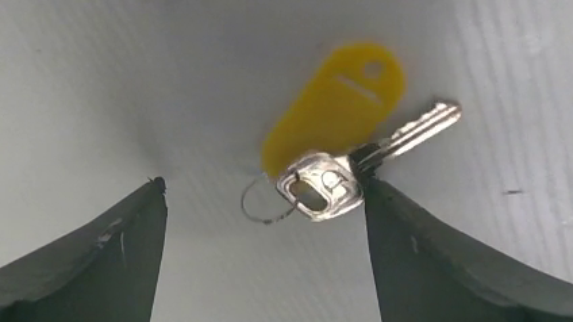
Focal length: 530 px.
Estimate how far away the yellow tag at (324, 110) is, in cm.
14.9
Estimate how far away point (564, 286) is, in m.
0.076
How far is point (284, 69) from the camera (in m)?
0.141
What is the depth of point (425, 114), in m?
0.141
